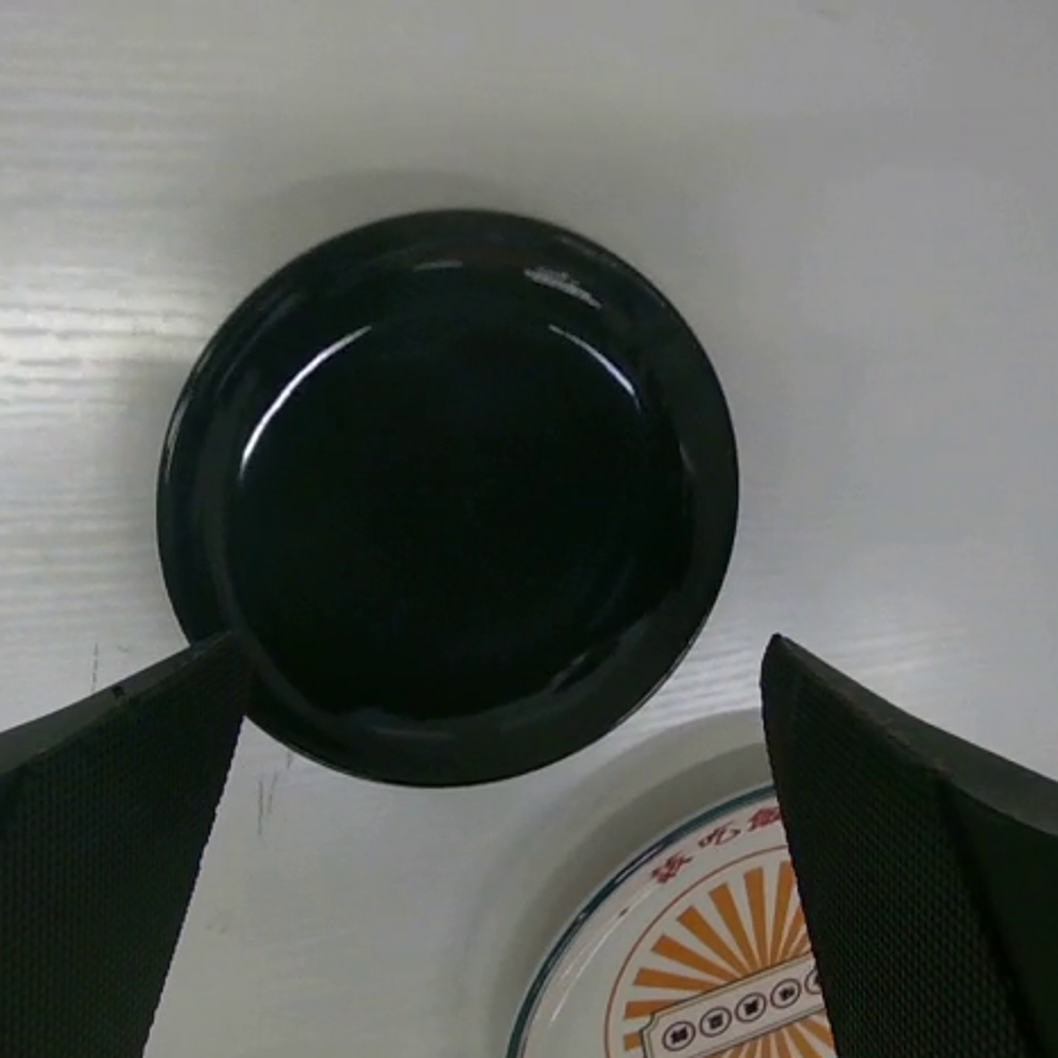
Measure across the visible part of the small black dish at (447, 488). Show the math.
Real span ~ 14.8 cm
Edge pixels: (277, 272), (621, 720)
Span in pixels = sqrt((621 - 277)**2 + (720 - 272)**2) = 565 px
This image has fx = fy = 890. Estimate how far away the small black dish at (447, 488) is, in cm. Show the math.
Depth = focal length * real span / span in pixels = 890 * 14.8 / 565 = 23.3 cm
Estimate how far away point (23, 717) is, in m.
0.23
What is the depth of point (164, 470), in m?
0.21
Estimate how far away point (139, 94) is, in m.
0.20
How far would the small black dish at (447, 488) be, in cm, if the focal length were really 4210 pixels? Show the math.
Depth = focal length * real span / span in pixels = 4210 * 14.8 / 565 = 110.3 cm
